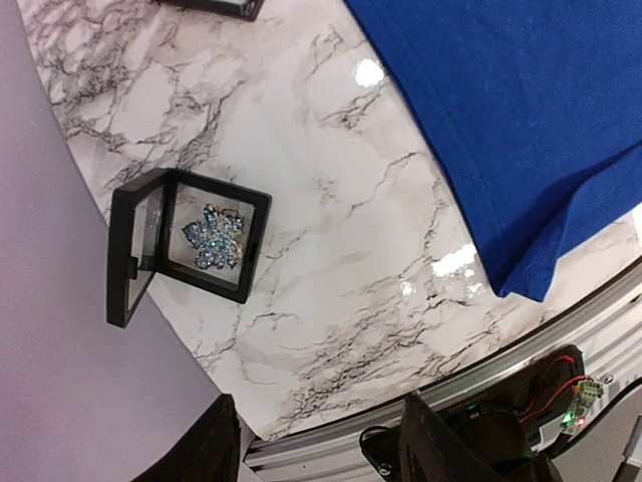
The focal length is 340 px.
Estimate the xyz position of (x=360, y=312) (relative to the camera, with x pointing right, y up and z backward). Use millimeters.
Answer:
(26, -48, -208)

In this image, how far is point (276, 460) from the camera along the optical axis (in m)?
0.275

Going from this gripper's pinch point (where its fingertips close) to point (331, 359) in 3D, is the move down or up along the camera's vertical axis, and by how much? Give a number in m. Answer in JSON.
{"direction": "down", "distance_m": 0.030}

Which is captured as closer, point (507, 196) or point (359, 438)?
point (507, 196)

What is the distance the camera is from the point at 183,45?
0.590 feet

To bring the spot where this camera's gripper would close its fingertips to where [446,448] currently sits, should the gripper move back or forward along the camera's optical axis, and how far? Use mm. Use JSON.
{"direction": "back", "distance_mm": 30}

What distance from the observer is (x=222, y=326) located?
224 mm

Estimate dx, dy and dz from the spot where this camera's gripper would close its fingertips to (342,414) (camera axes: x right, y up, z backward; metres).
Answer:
(0.018, -0.079, -0.138)

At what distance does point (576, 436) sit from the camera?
0.582ft

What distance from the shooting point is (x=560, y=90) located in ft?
0.511

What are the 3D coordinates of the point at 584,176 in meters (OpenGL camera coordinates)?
(0.164, 0.037, -0.165)

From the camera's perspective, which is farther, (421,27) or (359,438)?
(359,438)

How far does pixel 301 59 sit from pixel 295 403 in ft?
0.755

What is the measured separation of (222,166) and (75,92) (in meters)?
0.140

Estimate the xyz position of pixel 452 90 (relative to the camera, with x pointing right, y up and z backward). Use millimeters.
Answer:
(74, 79, -166)

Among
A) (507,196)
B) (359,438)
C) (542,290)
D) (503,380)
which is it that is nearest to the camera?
(542,290)

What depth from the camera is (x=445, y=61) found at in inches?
6.39

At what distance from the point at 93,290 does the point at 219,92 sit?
16.4 centimetres

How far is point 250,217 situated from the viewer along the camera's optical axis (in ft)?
0.635

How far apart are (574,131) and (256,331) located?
0.242 meters

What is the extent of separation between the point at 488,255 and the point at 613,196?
0.096 meters

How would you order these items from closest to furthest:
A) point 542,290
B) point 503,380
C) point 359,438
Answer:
point 542,290, point 503,380, point 359,438

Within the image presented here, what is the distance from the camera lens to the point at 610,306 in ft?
0.644

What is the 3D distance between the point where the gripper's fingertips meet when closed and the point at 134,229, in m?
0.110

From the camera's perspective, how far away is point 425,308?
20.1 cm

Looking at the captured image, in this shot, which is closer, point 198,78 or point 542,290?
point 542,290

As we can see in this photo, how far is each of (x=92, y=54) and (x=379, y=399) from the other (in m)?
0.325
